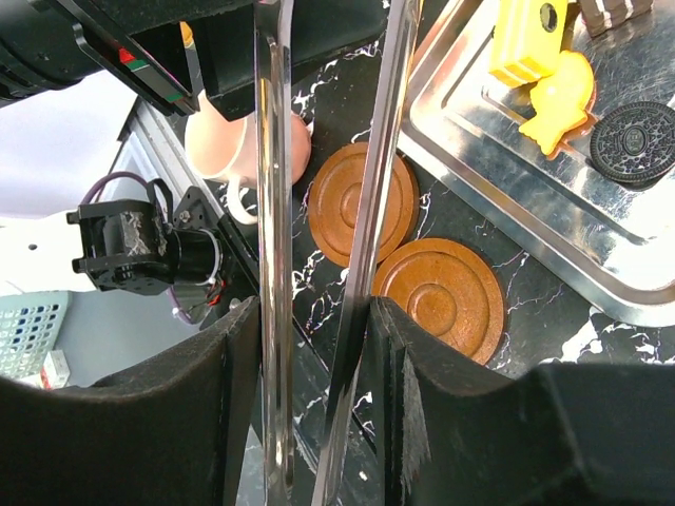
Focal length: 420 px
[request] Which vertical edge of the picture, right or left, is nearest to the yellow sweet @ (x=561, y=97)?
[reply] right
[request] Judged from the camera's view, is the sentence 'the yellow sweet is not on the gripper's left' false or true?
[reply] true
